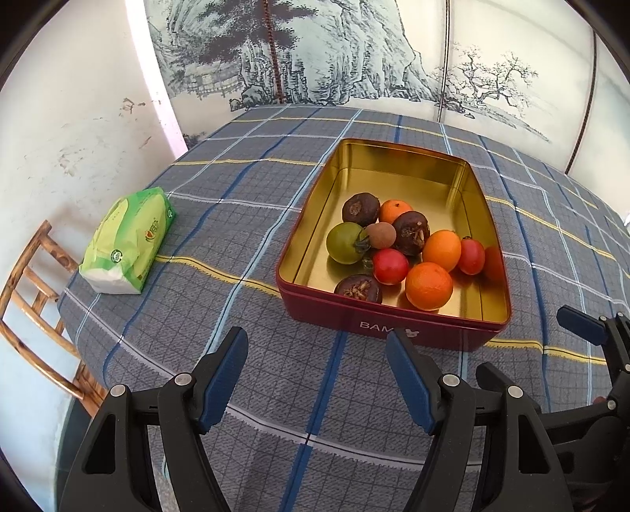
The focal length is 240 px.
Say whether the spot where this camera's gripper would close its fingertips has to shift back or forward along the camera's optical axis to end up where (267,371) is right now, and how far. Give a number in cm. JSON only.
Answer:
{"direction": "forward", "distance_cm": 3.6}

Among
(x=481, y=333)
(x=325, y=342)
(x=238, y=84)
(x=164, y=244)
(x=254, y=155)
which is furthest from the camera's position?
(x=238, y=84)

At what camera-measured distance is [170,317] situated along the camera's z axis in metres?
0.196

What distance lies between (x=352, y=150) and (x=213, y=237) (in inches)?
8.26

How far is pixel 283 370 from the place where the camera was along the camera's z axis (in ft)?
0.547

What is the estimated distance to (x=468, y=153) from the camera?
0.366 m

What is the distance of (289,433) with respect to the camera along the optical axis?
0.137 metres

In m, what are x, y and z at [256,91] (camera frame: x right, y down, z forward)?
(-0.192, -0.570, 0.623)

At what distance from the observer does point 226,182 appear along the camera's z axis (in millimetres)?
332

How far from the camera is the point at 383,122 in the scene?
0.450 m

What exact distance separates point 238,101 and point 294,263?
30.33 inches

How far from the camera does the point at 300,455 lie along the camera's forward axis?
0.414 ft

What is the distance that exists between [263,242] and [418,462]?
0.244 metres

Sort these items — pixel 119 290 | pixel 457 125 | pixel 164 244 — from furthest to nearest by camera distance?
pixel 457 125 → pixel 164 244 → pixel 119 290

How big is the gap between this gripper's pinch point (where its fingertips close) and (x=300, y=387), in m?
0.061

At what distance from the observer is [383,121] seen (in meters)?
0.456

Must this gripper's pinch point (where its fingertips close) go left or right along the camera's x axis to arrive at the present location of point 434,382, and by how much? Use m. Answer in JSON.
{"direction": "right", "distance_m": 0.041}

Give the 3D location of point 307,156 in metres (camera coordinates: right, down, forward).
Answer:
(-0.013, -0.177, 0.359)

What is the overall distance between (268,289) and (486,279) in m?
0.202

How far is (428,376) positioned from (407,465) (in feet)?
0.359

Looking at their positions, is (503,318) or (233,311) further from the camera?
(233,311)

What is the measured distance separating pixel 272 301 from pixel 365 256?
90 mm

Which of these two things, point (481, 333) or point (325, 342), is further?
point (325, 342)

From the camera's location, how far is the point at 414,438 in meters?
0.128

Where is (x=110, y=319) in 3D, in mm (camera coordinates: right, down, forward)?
(-235, 60, 197)

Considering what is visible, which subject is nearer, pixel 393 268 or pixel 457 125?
pixel 393 268

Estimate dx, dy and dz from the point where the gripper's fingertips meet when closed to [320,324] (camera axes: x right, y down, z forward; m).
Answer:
(0.004, 0.011, 0.057)
